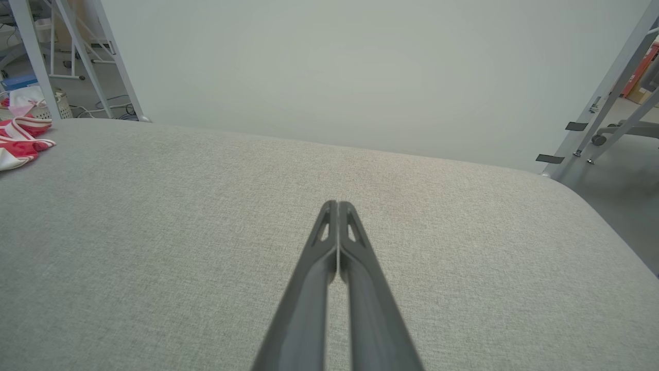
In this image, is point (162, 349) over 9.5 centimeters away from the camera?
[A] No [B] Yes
B
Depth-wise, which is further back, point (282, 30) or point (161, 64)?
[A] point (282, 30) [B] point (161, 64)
B
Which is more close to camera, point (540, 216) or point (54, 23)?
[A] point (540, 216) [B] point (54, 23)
A
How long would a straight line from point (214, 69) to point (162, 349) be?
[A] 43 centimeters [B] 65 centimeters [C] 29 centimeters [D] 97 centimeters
B
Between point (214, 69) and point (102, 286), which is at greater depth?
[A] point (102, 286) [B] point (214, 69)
B
